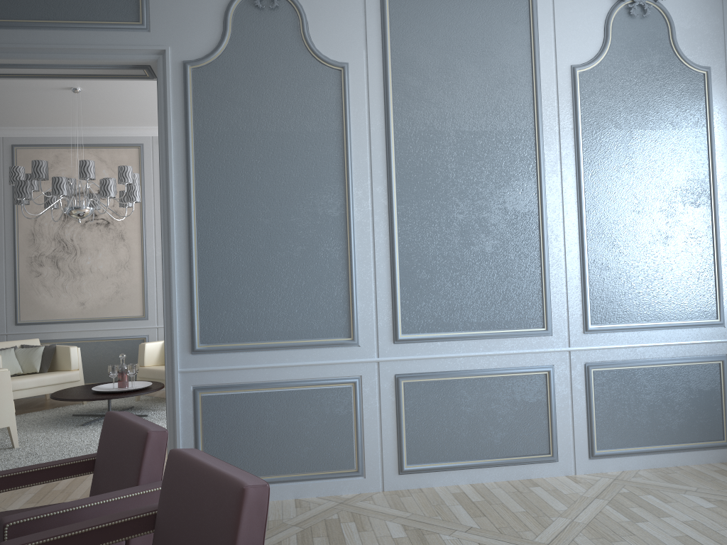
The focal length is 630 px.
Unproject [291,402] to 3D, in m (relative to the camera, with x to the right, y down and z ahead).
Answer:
(-0.36, 0.70, 3.12)

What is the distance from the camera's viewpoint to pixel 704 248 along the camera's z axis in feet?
11.4

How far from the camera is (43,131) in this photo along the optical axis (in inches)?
254

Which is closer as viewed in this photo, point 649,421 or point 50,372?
point 649,421

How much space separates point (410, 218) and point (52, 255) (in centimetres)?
469

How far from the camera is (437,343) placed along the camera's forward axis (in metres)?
3.24

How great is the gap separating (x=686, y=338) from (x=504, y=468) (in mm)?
1233

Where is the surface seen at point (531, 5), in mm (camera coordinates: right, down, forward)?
(898, -1371, 3366)

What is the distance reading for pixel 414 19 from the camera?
328cm

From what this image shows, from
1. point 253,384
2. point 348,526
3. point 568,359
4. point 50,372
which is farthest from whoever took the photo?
point 50,372

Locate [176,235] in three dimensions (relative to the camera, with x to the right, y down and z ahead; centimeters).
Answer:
(-91, -13, 308)

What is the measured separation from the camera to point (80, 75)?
3.26 m

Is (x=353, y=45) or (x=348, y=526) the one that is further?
(x=353, y=45)

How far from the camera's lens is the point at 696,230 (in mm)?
3461

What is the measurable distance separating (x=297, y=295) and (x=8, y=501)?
1837 mm

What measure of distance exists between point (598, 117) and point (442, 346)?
150 cm

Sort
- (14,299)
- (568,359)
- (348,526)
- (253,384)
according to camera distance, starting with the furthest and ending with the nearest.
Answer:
1. (14,299)
2. (568,359)
3. (253,384)
4. (348,526)

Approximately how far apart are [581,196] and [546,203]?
197mm

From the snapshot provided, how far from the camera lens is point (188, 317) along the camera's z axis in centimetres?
307

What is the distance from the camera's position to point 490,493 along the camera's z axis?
3.08 m

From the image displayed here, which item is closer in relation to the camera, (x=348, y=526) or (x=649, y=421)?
(x=348, y=526)

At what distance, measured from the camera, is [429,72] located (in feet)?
10.8

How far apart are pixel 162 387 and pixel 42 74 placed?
2.87m
